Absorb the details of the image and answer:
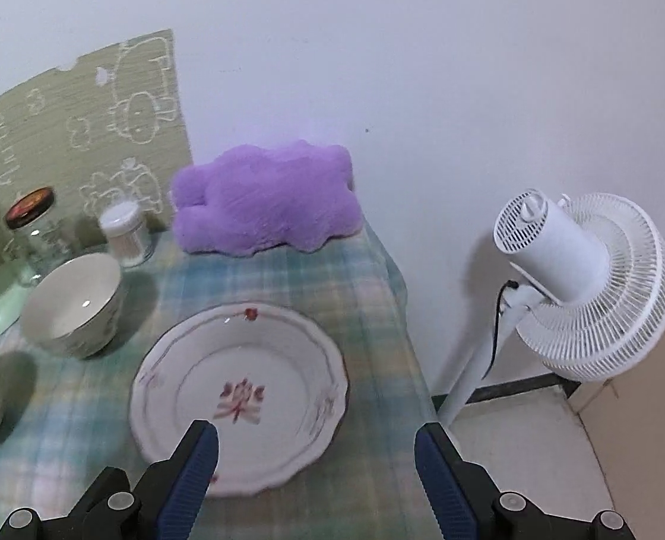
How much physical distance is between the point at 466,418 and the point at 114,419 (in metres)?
1.02

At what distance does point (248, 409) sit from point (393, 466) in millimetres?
125

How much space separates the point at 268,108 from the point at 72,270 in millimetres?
298

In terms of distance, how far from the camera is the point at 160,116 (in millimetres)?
395

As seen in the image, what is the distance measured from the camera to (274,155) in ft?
1.34

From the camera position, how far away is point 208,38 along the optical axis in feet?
1.14

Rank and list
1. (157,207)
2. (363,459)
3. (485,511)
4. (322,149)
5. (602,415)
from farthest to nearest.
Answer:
(602,415) > (157,207) > (322,149) > (363,459) > (485,511)

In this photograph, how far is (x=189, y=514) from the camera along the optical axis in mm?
74

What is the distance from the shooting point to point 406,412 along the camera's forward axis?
278 mm

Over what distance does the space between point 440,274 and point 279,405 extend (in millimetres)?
452

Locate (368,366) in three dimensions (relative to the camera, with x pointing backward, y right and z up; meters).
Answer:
(-0.314, 0.032, -0.084)

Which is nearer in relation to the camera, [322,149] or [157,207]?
[322,149]

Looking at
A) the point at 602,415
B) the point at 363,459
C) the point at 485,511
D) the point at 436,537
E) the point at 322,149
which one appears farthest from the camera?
the point at 602,415

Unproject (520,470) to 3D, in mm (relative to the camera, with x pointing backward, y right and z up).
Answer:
(-869, 578, -571)

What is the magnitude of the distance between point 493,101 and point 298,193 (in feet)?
1.01

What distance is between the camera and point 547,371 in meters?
1.02

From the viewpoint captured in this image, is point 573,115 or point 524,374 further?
point 524,374

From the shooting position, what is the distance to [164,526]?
59mm

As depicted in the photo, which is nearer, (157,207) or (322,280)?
(322,280)

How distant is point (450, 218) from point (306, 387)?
1.309ft

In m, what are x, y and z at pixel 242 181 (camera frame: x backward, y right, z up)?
(-0.397, -0.099, 0.102)

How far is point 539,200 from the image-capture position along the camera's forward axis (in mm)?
393

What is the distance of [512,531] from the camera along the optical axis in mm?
58
